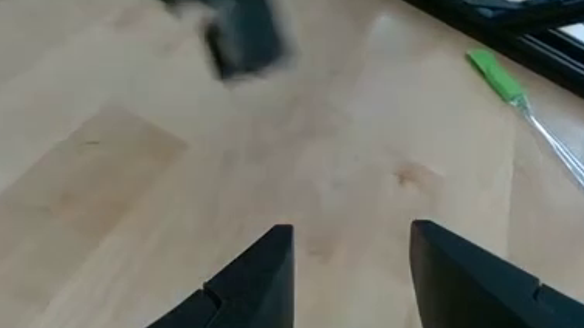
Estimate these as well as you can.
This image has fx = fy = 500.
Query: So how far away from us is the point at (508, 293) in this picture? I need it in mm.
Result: approximately 71 mm
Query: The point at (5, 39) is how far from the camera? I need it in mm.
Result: approximately 275 mm
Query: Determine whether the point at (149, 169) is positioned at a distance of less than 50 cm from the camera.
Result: yes
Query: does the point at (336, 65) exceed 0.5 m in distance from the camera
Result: no
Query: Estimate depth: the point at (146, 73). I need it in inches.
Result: approximately 11.5 in
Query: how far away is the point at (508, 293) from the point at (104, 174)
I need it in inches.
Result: approximately 8.2 in
